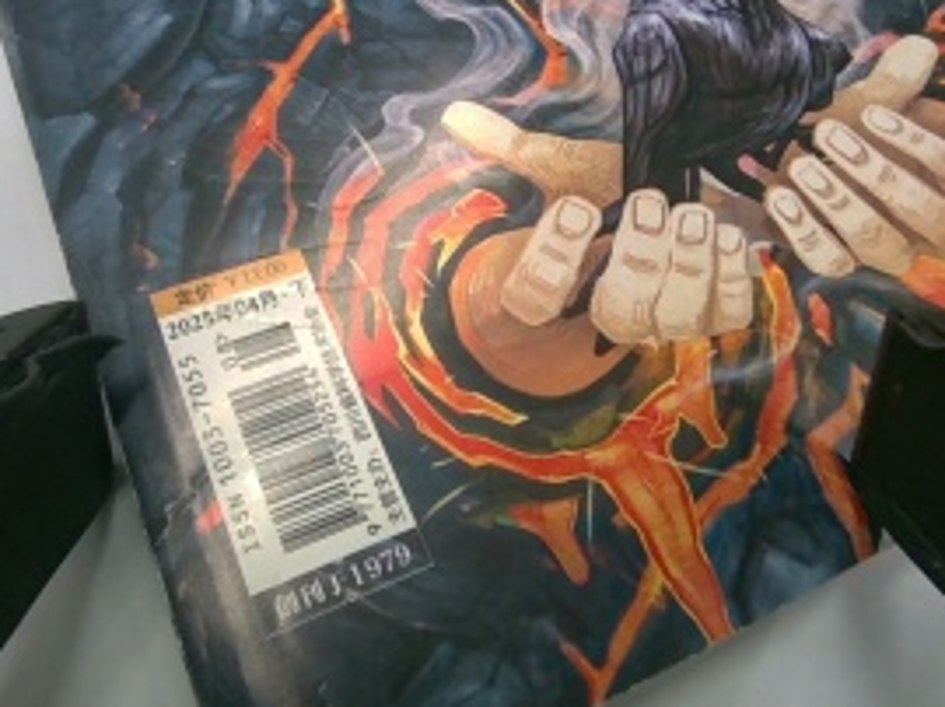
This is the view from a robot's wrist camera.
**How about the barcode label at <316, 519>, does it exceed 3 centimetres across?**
no

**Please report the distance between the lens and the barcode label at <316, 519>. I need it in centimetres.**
approximately 8.7 centimetres

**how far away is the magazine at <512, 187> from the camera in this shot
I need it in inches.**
approximately 4.2 inches

